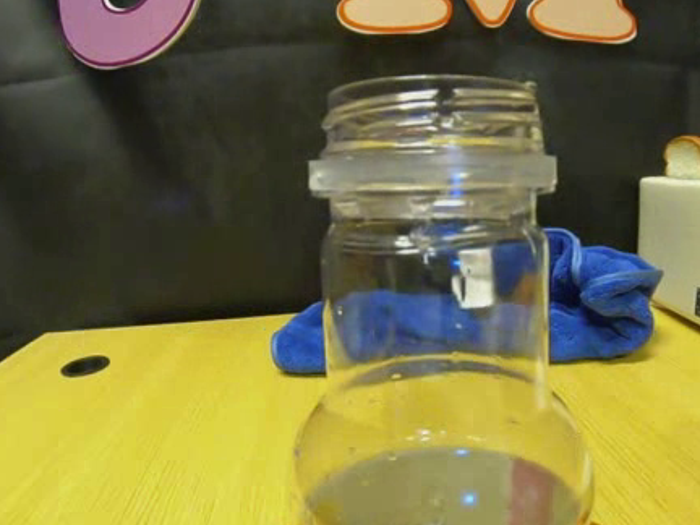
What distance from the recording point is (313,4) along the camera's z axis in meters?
0.486

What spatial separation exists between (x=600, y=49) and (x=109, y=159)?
1.879 feet

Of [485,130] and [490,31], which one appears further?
[490,31]

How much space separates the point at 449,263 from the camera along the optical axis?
7.9 cm

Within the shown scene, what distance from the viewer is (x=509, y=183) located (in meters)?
0.080

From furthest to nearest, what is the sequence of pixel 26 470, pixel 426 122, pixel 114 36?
pixel 114 36 → pixel 26 470 → pixel 426 122

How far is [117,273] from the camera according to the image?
22.85 inches

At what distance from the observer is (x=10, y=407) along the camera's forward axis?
1.290ft

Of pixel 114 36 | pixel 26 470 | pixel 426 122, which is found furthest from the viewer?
pixel 114 36

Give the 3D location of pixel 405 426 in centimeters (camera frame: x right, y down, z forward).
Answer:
(0.9, 3.1, 8.3)

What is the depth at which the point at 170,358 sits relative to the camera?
1.608 feet

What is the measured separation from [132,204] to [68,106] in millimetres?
162

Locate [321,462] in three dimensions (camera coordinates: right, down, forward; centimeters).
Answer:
(-0.6, 4.1, 8.9)

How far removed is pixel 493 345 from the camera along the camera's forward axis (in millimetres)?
81

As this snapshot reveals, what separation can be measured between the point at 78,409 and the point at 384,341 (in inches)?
15.98

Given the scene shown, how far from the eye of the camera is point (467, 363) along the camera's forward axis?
8.2cm

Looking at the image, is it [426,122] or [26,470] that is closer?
[426,122]

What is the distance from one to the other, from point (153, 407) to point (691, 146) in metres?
0.583

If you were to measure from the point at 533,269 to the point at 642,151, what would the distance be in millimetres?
569

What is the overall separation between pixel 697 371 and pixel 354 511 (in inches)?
14.27

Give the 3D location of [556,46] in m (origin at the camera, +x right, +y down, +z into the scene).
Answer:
(0.217, -0.282, 0.502)

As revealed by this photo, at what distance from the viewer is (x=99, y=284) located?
0.585 meters

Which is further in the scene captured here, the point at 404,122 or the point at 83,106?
the point at 83,106
